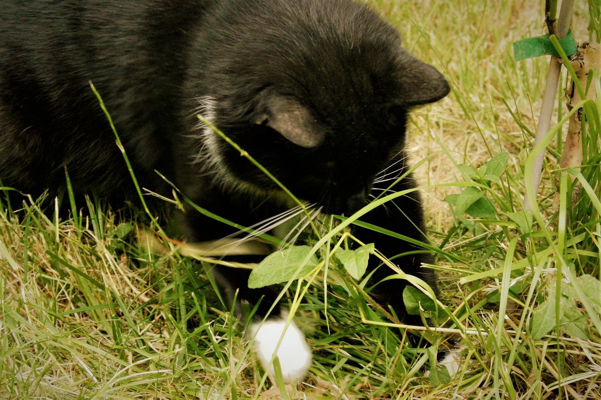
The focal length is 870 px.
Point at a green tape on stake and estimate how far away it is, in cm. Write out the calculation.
Position in the image: (543, 47)
Opposite edges: (513, 50), (575, 42)
Size in the image = sqrt((575 - 513)**2 + (50 - 42)**2) = 63 px
True size ~ 5.0 cm
Distance from the camera = focal length * true size / size in the image = 870 * 5.0 / 63 = 69.0 cm
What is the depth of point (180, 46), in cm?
79.5
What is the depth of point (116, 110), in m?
0.86
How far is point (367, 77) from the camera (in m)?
0.72
